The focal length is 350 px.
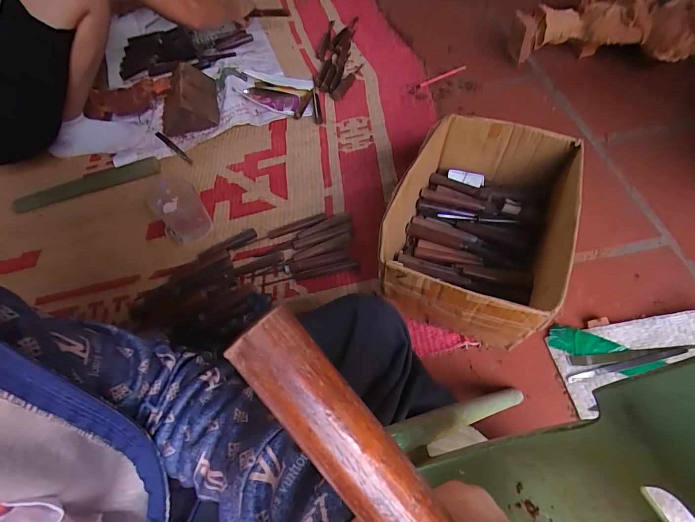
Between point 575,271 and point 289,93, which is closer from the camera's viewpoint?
point 575,271

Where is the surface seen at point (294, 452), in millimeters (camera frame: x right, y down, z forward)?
(-28, 101, 183)

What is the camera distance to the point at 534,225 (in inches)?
23.49

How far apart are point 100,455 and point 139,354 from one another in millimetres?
64

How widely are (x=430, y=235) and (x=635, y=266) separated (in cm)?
34.4

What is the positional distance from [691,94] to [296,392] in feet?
3.394

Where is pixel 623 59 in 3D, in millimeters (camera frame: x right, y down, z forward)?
(614, -449, 775)

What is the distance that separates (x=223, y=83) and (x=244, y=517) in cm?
92.6

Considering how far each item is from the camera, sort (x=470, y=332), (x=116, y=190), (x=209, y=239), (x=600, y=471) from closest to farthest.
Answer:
(x=600, y=471) < (x=470, y=332) < (x=209, y=239) < (x=116, y=190)

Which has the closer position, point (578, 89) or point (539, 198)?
point (539, 198)

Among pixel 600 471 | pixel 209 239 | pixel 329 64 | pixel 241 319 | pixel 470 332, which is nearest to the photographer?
pixel 600 471

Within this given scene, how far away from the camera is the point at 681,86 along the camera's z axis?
72.6cm

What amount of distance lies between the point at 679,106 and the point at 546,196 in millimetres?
418

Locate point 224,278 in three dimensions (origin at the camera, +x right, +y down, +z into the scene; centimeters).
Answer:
(-22.2, 3.1, 63.0)

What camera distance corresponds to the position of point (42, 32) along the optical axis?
1.800ft

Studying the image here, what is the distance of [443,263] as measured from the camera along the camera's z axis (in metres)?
0.580

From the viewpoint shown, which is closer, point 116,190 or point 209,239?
point 209,239

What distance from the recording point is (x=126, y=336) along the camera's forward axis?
0.257 m

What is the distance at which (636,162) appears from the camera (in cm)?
70.0

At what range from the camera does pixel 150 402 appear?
0.245m

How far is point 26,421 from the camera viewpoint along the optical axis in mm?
170

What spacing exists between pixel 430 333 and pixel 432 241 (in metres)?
0.155

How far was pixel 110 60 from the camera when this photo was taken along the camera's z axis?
92.5cm
